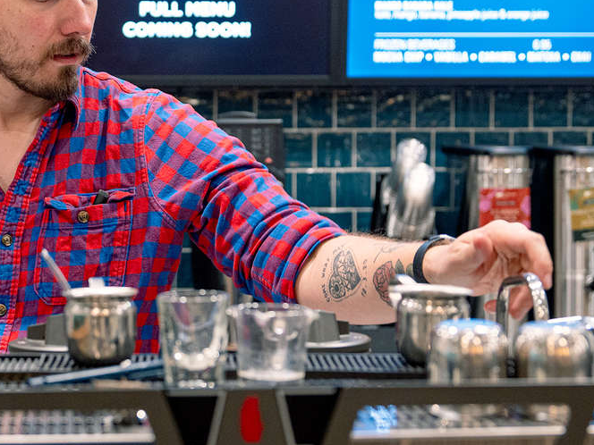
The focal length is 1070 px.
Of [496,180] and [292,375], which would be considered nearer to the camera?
[292,375]

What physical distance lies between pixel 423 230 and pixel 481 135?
524 millimetres

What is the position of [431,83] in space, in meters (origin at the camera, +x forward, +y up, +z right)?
(3.10, 0.40, 0.39)

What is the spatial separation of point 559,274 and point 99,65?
139 centimetres

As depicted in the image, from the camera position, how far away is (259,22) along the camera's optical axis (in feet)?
9.85

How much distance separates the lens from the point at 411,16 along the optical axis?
3073 mm

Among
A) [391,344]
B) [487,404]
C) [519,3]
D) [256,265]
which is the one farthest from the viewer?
[519,3]

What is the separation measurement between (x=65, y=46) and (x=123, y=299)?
2.64 ft

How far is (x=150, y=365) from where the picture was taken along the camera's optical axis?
3.51 ft

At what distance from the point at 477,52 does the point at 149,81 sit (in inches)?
37.4

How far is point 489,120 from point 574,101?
272mm

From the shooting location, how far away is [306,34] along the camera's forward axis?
3031 millimetres

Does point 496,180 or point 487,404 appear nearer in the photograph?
point 487,404

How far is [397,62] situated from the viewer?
10.1ft

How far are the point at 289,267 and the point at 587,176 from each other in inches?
57.5

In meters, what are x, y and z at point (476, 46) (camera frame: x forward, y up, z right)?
(3.10, 0.51, 0.52)

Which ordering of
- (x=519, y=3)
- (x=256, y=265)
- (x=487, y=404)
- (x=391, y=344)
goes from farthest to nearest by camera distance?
(x=519, y=3), (x=391, y=344), (x=256, y=265), (x=487, y=404)

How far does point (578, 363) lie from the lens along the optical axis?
1045 mm

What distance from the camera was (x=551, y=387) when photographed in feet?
3.14

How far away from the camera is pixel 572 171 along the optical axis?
289 centimetres

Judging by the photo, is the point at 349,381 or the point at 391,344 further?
the point at 391,344

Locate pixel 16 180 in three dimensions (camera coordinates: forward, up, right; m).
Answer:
(1.77, 0.07, -0.47)

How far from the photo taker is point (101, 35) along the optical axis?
295 centimetres
